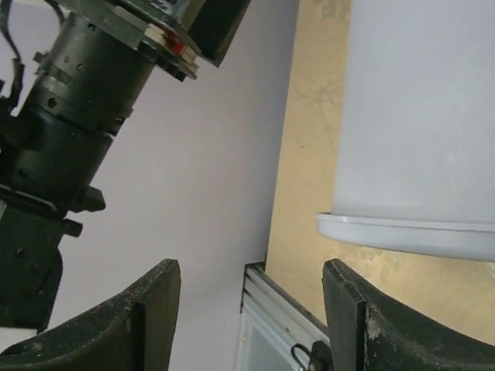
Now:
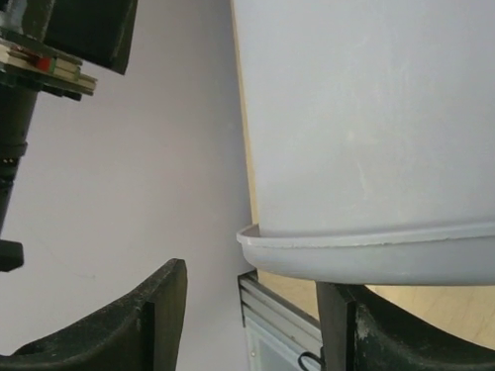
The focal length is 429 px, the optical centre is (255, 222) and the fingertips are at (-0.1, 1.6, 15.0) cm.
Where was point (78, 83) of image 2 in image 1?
[190, 67]
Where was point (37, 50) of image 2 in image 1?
[180, 37]
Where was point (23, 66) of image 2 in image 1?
[165, 47]
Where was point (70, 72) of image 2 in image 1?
[190, 58]
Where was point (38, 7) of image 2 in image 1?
[194, 5]
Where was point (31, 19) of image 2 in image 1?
[187, 13]
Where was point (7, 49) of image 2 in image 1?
[162, 32]
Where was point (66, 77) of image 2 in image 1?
[187, 61]
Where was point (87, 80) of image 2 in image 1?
[193, 66]
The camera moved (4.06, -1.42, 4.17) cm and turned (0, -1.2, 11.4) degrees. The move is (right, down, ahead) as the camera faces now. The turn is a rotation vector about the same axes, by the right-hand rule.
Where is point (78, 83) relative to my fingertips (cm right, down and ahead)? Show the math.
Match in image 1: (190, 67)
Lens distortion: small
Corrected for the turn = (190, 67) rotated by (0, 1.2, -11.4) degrees = (170, 83)
Parallax in x = 170 - 78 = 92 px
Pixels from centre = 170 - 255 = -85 px
Depth = (focal length * move right - pixels from centre * move ahead) / parallax = (429 * 4.06 - (-85) * 4.17) / 92 = (1741.74 - (-354.45)) / 92 = 2096.19 / 92 = 22.8 cm
Right of the camera = (x - centre x) * depth / focal length = (78 - 255) * 22.8 / 429 = -9.4 cm
Down from the camera = (y - centre y) * depth / focal length = (83 - 222) * 22.8 / 429 = -7.4 cm
Offset = (right, down, depth) - fingertips = (-9.4, -7.4, 22.8) - (-0.1, 1.6, 15.0) = (-9.3, -9.0, 7.8) cm
Would the fingertips close on that exact spot? no
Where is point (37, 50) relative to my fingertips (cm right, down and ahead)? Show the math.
Match in image 1: (180, 37)
Lens distortion: small
Corrected for the turn = (180, 37) rotated by (0, 1.2, -11.4) degrees = (154, 55)
Parallax in x = 154 - 37 = 117 px
Pixels from centre = 154 - 255 = -101 px
Depth = (focal length * move right - pixels from centre * move ahead) / parallax = (429 * 4.06 - (-101) * 4.17) / 117 = (1741.74 - (-421.17)) / 117 = 2162.91 / 117 = 18.5 cm
Right of the camera = (x - centre x) * depth / focal length = (37 - 255) * 18.5 / 429 = -9.4 cm
Down from the camera = (y - centre y) * depth / focal length = (50 - 222) * 18.5 / 429 = -7.4 cm
Offset = (right, down, depth) - fingertips = (-9.4, -7.4, 18.5) - (-0.1, 1.6, 15.0) = (-9.3, -9.0, 3.5) cm
Would the fingertips close on that exact spot? no
